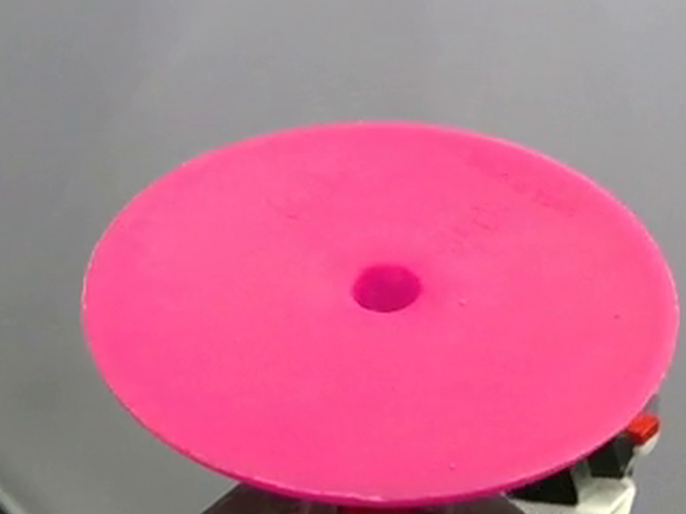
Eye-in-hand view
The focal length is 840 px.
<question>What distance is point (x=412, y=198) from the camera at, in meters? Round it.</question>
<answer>0.12 m.</answer>
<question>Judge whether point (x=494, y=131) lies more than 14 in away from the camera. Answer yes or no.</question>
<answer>Yes.</answer>
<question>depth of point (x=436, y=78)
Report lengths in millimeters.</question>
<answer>650 mm.</answer>
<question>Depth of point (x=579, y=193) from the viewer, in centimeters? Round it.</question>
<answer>12 cm.</answer>
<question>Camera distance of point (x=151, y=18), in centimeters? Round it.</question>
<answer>73 cm.</answer>
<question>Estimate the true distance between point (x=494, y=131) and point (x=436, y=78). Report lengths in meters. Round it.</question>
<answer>0.06 m.</answer>
